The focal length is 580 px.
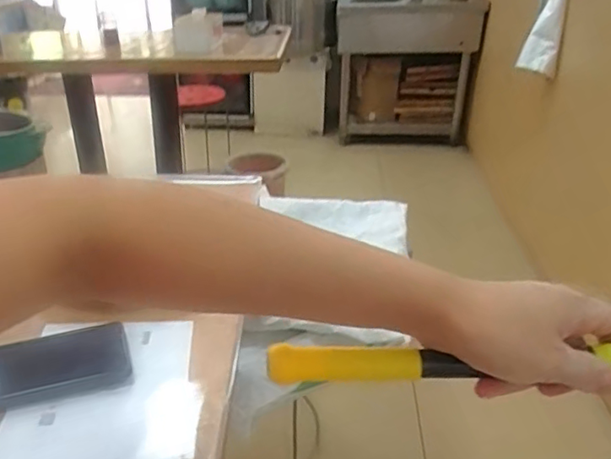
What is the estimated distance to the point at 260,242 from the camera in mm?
324

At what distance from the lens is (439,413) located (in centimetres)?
136.2

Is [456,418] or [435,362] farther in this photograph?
[456,418]

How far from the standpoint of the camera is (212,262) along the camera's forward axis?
1.043 ft

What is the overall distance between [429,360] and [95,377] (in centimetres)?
27.4

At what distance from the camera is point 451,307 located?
1.169 feet

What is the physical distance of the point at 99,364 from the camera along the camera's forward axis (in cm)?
48.3

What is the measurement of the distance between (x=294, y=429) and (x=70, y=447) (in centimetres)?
99.9

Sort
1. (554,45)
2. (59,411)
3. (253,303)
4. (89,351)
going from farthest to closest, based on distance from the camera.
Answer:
(554,45), (89,351), (59,411), (253,303)

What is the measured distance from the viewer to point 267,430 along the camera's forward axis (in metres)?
1.33

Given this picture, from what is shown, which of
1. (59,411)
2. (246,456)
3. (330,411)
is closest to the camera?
(59,411)

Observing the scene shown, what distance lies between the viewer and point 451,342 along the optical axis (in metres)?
0.36

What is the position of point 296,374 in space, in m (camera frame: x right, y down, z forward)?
(-0.007, 0.095, 0.382)

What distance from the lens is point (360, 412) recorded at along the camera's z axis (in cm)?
139.5

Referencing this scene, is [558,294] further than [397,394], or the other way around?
[397,394]

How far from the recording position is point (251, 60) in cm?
165.7

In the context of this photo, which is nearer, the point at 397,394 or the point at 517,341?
the point at 517,341

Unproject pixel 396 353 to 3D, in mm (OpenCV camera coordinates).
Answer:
(57, 81, 387)

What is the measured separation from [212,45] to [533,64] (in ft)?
3.31

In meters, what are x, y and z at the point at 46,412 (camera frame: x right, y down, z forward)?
(-0.209, 0.149, 0.442)

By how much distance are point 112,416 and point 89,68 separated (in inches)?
62.71

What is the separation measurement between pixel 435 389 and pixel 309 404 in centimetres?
29.0
